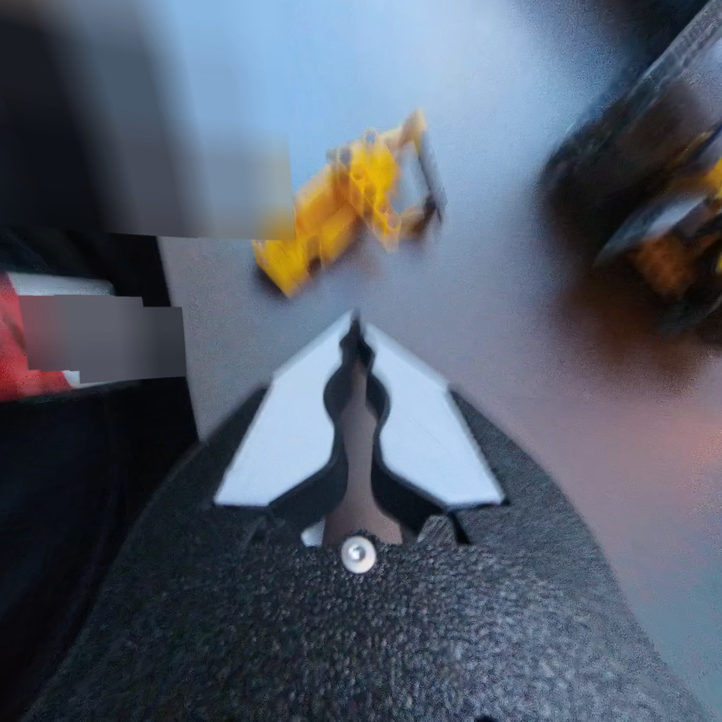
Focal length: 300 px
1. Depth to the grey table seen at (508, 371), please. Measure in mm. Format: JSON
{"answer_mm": 183}
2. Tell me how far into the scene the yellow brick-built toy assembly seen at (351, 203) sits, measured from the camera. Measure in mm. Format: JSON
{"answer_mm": 148}
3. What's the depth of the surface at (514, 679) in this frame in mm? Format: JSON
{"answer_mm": 39}
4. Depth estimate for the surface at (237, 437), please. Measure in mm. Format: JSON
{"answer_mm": 79}
